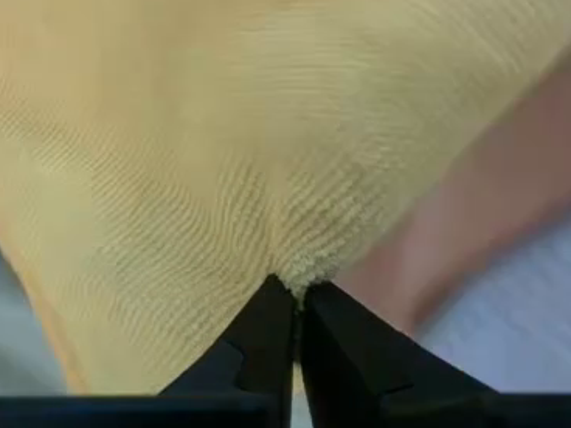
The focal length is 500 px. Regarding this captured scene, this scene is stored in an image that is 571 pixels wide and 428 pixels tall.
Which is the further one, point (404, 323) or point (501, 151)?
point (404, 323)

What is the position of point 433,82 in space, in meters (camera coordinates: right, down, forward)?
(0.031, -0.028, 0.108)

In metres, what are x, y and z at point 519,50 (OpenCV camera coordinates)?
(0.048, -0.034, 0.107)

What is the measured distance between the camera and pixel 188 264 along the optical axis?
132mm

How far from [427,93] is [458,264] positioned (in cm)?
7.6

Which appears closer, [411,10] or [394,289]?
[411,10]

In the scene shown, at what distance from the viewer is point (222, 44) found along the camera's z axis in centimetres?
12.5

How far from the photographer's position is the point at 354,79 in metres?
0.111

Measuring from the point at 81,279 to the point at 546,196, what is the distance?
0.141 metres

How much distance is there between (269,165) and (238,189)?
11mm

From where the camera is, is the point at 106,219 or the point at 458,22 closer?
the point at 458,22

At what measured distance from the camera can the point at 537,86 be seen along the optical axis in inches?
5.16

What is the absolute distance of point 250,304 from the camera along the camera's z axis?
0.288ft

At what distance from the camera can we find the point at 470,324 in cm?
17.7

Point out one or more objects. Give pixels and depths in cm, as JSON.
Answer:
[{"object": "yellow cloth", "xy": [210, 126], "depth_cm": 12.9}]

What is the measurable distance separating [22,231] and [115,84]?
0.205ft

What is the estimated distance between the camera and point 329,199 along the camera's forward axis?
0.107m

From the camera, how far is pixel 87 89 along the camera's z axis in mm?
142
